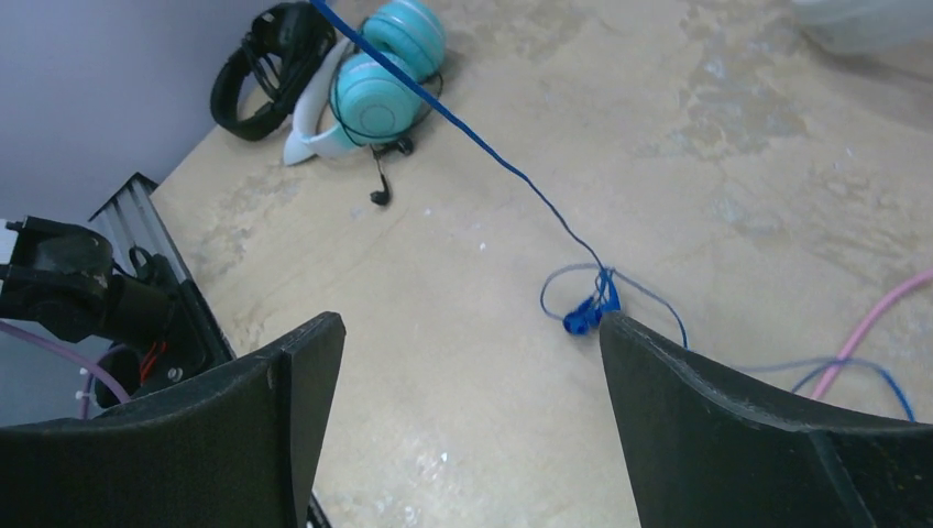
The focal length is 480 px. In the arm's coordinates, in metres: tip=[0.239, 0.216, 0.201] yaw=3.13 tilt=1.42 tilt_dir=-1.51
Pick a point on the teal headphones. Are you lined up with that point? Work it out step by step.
Teal headphones: at (374, 103)
Going straight down, the gripper lands at: (596, 429)
Gap right in the picture ≈ -0.155 m
Gap up in the picture ≈ 0.290 m
Picture right, in the arm's axes = (cos(yaw), sin(yaw)) = (cos(3.13), sin(3.13)) = (-1.000, 0.012)
Picture up, in the arm's axes = (-sin(yaw), cos(yaw)) = (-0.012, -1.000)
Move = gap right × picture right + gap up × picture up = -0.155 × (-1.000, 0.012) + 0.290 × (-0.012, -1.000) = (0.152, -0.292) m
Goal = tip + move = (0.239, 0.216) + (0.152, -0.292) = (0.391, -0.076) m
Distance to move = √(0.152² + (-0.292)²) = 0.329 m
Lined up (within 0.02 m)? 0.329 ≥ 0.02, so no
